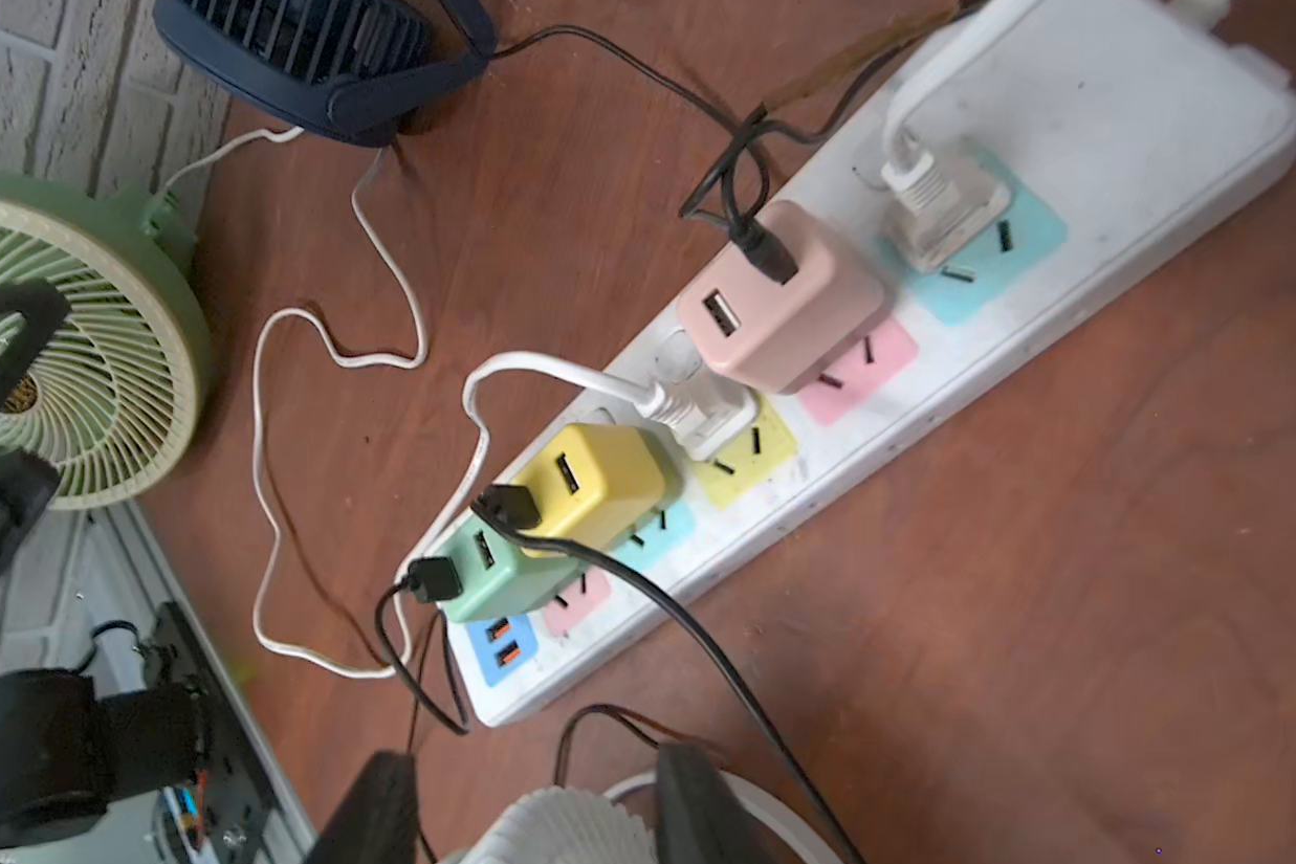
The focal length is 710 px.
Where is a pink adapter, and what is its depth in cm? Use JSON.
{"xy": [767, 330], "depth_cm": 17.8}
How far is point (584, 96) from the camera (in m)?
0.320
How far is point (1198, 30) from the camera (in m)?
0.164
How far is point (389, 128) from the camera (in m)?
0.403
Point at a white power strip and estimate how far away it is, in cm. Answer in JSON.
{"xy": [1137, 125], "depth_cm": 16.9}
